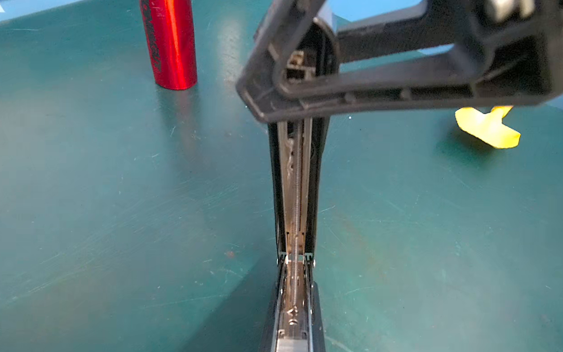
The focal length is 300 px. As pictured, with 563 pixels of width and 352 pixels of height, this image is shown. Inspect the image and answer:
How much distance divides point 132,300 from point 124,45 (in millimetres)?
309

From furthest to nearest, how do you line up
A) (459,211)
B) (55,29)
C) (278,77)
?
(55,29)
(459,211)
(278,77)

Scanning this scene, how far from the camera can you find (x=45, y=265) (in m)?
0.194

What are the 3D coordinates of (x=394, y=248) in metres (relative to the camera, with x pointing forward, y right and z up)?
(0.240, 0.092, -0.057)

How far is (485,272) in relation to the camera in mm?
237

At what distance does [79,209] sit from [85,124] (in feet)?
0.306

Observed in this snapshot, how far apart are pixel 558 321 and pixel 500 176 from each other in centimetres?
14.8

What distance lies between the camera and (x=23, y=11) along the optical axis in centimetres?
40.7

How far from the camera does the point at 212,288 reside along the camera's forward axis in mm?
199

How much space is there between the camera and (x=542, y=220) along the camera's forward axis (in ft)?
0.940

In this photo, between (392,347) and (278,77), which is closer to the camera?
(278,77)

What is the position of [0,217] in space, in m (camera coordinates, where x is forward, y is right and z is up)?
(0.213, -0.199, -0.028)

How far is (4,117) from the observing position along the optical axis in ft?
0.914

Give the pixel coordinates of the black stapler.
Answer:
[296, 206]

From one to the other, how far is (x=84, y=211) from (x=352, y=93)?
22.4 cm

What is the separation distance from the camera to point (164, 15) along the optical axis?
0.961 feet

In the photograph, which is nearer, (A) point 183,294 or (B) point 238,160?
(A) point 183,294

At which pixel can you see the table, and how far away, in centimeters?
(45, 206), 22.4 centimeters

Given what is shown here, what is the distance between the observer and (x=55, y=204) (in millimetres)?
226
